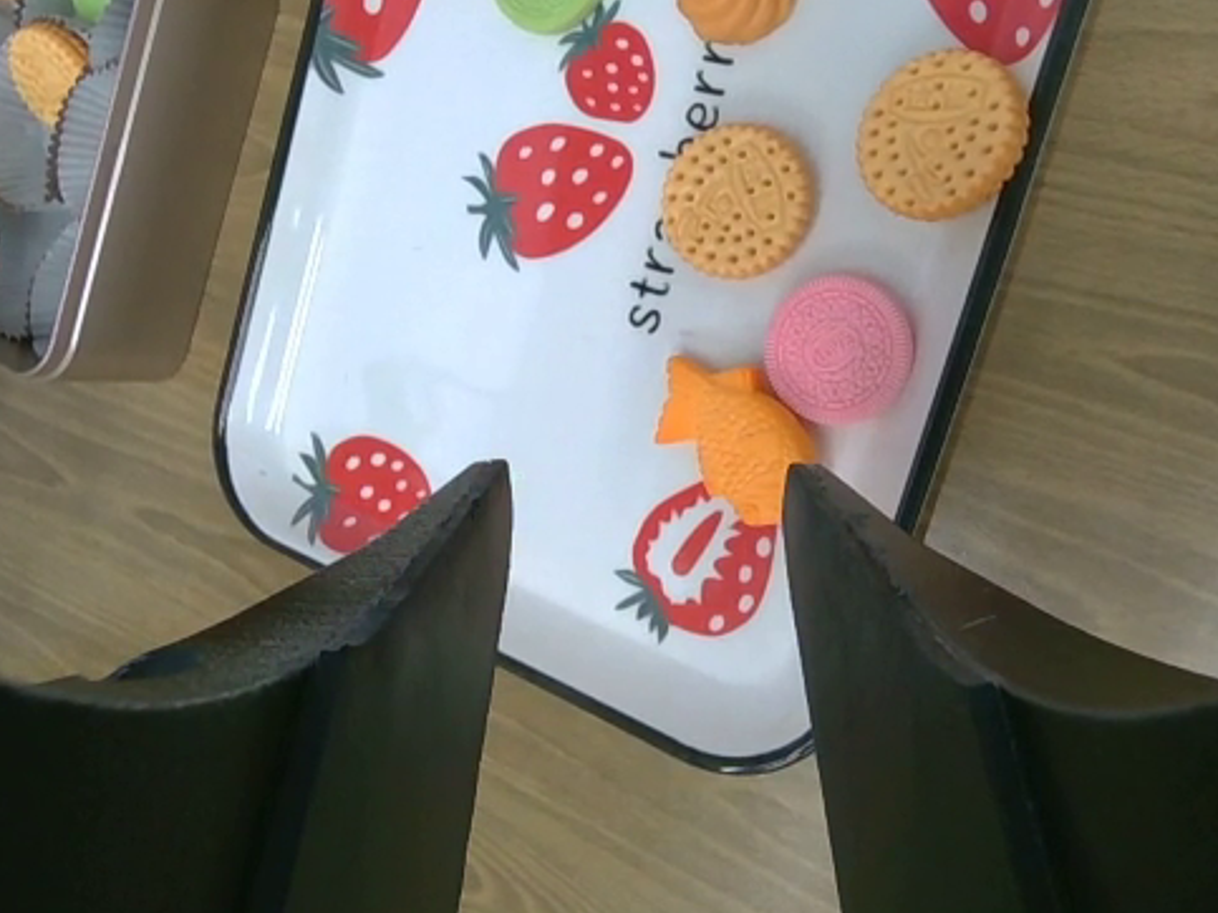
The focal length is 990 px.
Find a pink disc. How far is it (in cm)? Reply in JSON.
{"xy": [838, 339], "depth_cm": 28.9}
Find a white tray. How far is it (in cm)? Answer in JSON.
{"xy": [384, 331], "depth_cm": 36.8}
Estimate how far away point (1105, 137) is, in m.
0.269
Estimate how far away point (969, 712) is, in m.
0.064
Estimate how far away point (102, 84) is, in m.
0.397
